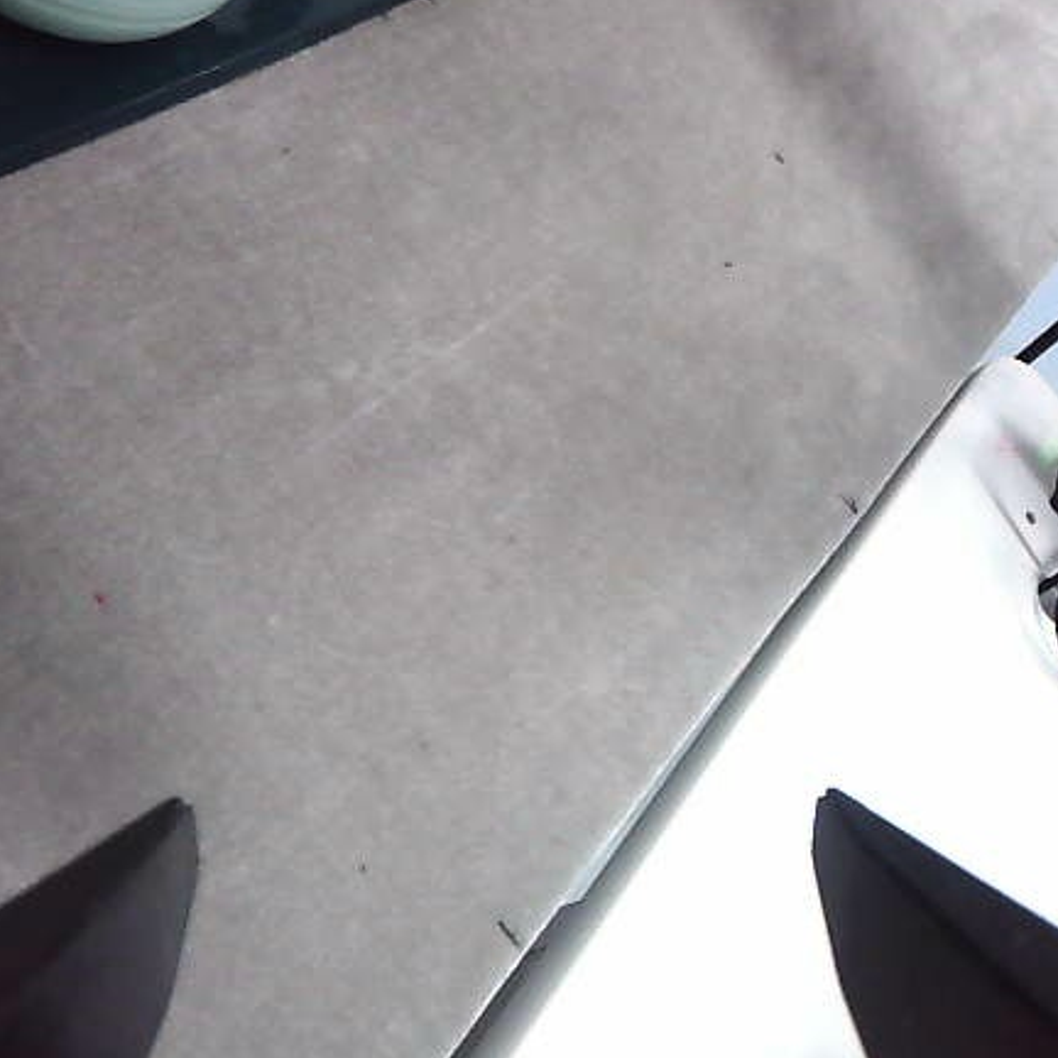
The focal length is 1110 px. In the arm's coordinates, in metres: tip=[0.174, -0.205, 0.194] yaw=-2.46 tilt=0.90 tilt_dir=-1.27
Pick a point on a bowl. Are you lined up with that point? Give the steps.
Bowl: at (84, 18)
Where the gripper would land if it went straight down: (202, 975)
Error right in the image ~ -0.069 m
Error up in the image ~ 0.237 m
Image right, in the arm's axes = (cos(yaw), sin(yaw)) = (cos(-2.46), sin(-2.46)) = (-0.777, -0.630)
Image up, in the arm's axes = (-sin(yaw), cos(yaw)) = (0.630, -0.777)
Move = error right * image right + error up * image up = -0.069 * (-0.777, -0.630) + 0.237 * (0.630, -0.777) = (0.203, -0.141) m
New position = tip + move = (0.174, -0.205) + (0.203, -0.141) = (0.377, -0.346) m
Length of the move = sqrt(0.203**2 + (-0.141)**2) = 0.247 m
Lined up (within 0.02 m)? 0.247 >= 0.02, so no
